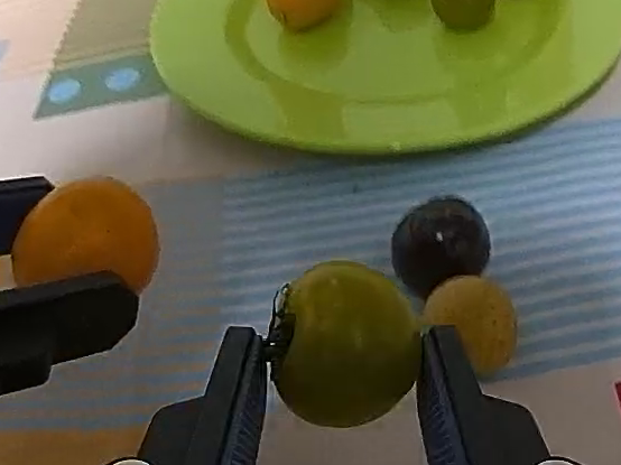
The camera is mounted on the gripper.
the green fruit at pixel (345, 363) vs the plate nearer - the green fruit
estimated width of the green fruit at pixel (345, 363) - 23 mm
